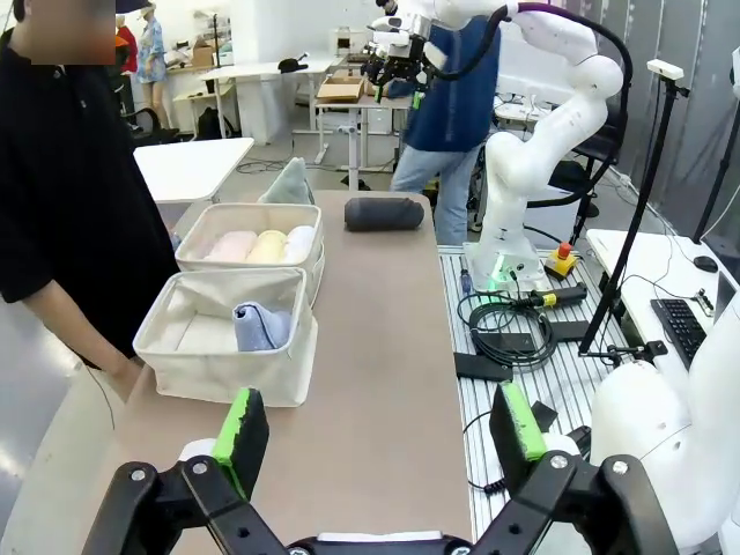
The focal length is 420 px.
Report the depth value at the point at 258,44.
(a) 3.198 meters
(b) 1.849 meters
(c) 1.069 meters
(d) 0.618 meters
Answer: (a)
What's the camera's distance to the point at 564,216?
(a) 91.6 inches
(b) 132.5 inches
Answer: (a)
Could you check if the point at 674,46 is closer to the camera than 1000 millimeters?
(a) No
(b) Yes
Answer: (a)
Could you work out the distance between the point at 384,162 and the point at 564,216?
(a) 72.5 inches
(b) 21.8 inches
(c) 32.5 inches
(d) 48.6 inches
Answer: (a)
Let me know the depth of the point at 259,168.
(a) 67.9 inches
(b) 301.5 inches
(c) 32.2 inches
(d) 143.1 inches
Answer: (d)
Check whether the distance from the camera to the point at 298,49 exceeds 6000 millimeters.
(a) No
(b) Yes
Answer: (a)
